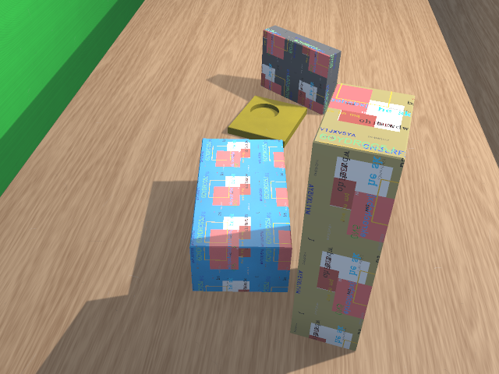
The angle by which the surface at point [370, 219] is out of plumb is 0°.
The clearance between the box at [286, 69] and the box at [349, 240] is 25.6 cm.
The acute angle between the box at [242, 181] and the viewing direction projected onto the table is 1°.
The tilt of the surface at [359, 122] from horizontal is 0°.
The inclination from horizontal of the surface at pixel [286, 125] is 0°.
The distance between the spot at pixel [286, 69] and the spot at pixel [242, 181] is 25.2 cm.
